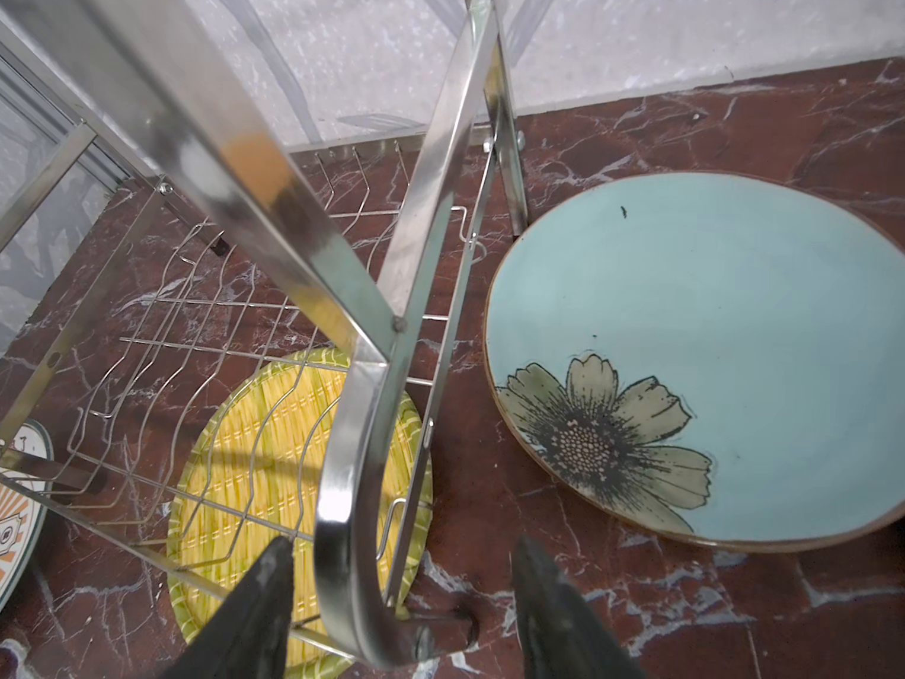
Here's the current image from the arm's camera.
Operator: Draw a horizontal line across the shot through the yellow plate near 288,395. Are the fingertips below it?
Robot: Yes
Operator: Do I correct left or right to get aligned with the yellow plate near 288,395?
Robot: Left
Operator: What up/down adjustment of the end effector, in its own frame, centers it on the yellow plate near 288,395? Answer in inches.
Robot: Down 3.2 in
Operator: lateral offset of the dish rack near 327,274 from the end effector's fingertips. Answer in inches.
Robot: Left 0.5 in
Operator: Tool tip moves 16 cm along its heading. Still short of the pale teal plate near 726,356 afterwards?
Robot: No
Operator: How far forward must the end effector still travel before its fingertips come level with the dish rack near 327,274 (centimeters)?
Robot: 1.4 cm
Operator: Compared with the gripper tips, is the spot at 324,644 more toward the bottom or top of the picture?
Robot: Bottom
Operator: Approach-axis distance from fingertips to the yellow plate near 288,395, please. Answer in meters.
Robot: 0.173 m
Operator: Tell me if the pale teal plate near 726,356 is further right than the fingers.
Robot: Yes
